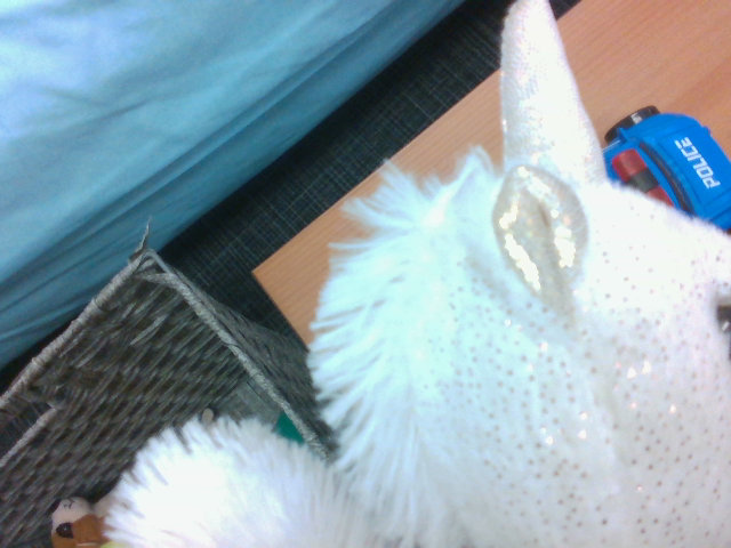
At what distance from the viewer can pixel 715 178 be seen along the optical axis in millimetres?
292

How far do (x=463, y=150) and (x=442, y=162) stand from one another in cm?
1.2

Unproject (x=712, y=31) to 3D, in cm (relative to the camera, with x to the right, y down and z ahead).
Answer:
(17.0, -11.6, 34.4)

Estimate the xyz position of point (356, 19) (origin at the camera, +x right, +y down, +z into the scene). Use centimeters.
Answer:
(-0.6, -14.4, 40.5)

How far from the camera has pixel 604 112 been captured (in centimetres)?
34.4

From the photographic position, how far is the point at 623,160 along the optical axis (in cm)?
29.3

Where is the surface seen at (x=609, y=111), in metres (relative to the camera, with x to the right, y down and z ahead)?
(0.119, -0.077, 0.343)

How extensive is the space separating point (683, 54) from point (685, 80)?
14mm

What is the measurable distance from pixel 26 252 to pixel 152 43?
5.32 inches

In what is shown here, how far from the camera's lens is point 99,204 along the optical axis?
0.390m

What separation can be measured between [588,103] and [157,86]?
0.725ft

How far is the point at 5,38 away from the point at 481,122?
0.763ft

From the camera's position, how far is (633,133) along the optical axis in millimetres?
309

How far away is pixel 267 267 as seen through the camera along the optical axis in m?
0.355

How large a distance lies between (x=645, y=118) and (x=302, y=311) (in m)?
0.185

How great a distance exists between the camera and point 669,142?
0.299 meters

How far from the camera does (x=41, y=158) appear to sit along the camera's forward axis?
1.163 feet

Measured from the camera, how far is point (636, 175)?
0.955 feet
